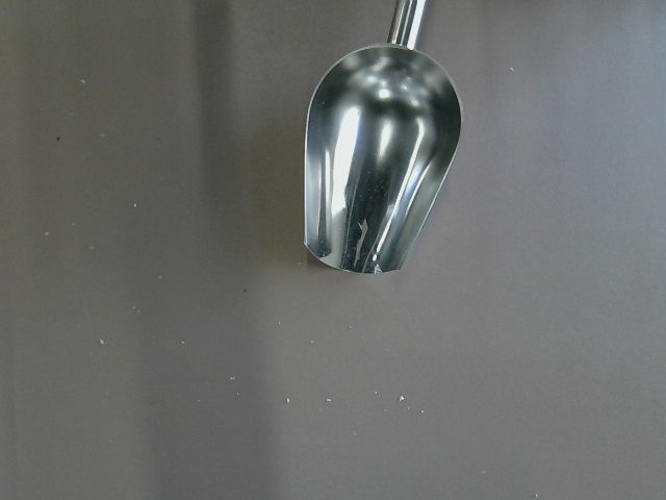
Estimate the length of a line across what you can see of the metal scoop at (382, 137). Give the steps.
Real span ~ 15.3 cm
Edge pixels: (374, 273), (389, 31)
Span in pixels = sqrt((389 - 374)**2 + (273 - 31)**2) = 242 px
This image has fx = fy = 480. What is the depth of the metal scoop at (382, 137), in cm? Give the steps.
Depth = focal length * real span / span in pixels = 480 * 15.3 / 242 = 30.3 cm
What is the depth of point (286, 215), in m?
0.338
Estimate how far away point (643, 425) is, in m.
0.346
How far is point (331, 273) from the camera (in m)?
0.339
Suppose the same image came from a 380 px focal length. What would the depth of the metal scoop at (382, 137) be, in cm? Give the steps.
Depth = focal length * real span / span in pixels = 380 * 15.3 / 242 = 24.0 cm
